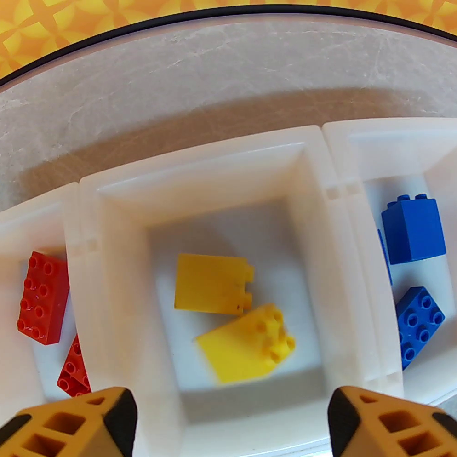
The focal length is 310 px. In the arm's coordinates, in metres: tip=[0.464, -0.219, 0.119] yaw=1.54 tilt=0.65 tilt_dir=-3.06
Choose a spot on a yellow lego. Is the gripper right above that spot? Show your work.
Yellow lego: pixel (210, 282)
Spot straight below the gripper: (219, 353)
Gap right in the image: about -0.005 m
Gap up in the image: about 0.040 m
Image right, in the arm's axes = (cos(yaw), sin(yaw)) = (cos(1.54), sin(1.54)) = (0.031, 1.000)
Image up, in the arm's axes = (-sin(yaw), cos(yaw)) = (-1.000, 0.031)
Move = gap right * image right + gap up * image up = -0.005 * (0.031, 1.000) + 0.040 * (-1.000, 0.031) = (-0.040, -0.004) m
New position = tip + move = (0.464, -0.219) + (-0.040, -0.004) = (0.424, -0.223) m
Length of the move = sqrt((-0.040)^2 + (-0.004)^2) = 0.040 m
Lined up (within 0.02 m)? 0.040 >= 0.02, so no
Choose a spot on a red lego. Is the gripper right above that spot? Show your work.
Red lego: pixel (73, 381)
Spot straight below the gripper: (219, 353)
Gap right in the image: about -0.104 m
Gap up in the image: about -0.032 m
Image right, in the arm's axes = (cos(yaw), sin(yaw)) = (cos(1.54), sin(1.54)) = (0.031, 1.000)
Image up, in the arm's axes = (-sin(yaw), cos(yaw)) = (-1.000, 0.031)
Move = gap right * image right + gap up * image up = -0.104 * (0.031, 1.000) + (-0.032) * (-1.000, 0.031) = (0.029, -0.105) m
New position = tip + move = (0.464, -0.219) + (0.029, -0.105) = (0.493, -0.324) m
Length of the move = sqrt(0.029^2 + (-0.105)^2) = 0.109 m
Lined up (within 0.02 m)? 0.109 >= 0.02, so no
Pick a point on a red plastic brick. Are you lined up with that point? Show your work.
Red plastic brick: pixel (42, 305)
Spot straight below the gripper: (219, 353)
Gap right in the image: about -0.128 m
Gap up in the image: about 0.022 m
Image right, in the arm's axes = (cos(yaw), sin(yaw)) = (cos(1.54), sin(1.54)) = (0.031, 1.000)
Image up, in the arm's axes = (-sin(yaw), cos(yaw)) = (-1.000, 0.031)
Move = gap right * image right + gap up * image up = -0.128 * (0.031, 1.000) + 0.022 * (-1.000, 0.031) = (-0.026, -0.127) m
New position = tip + move = (0.464, -0.219) + (-0.026, -0.127) = (0.438, -0.346) m
Length of the move = sqrt((-0.026)^2 + (-0.127)^2) = 0.130 m
Lined up (within 0.02 m)? 0.130 >= 0.02, so no
